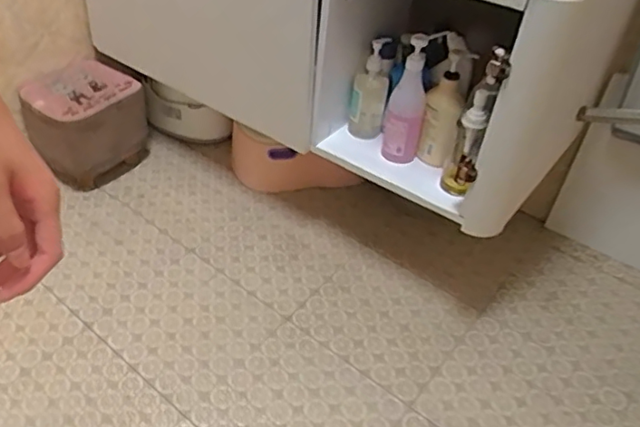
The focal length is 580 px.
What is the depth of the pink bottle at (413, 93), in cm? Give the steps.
Endpoints: (426, 33), (393, 162)
Physical size ≈ 26.4 cm
Size in the image = √((426 − 393)² + (162 − 33)²) = 133 px
Depth = focal length × physical size / size in the image = 580 × 26.4 / 133 = 115.1 cm
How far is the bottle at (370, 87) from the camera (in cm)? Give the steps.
Endpoints: (381, 37), (362, 139)
Physical size ≈ 22.0 cm
Size in the image = √((381 − 362)² + (139 − 37)²) = 104 px
Depth = focal length × physical size / size in the image = 580 × 22.0 / 104 = 122.7 cm
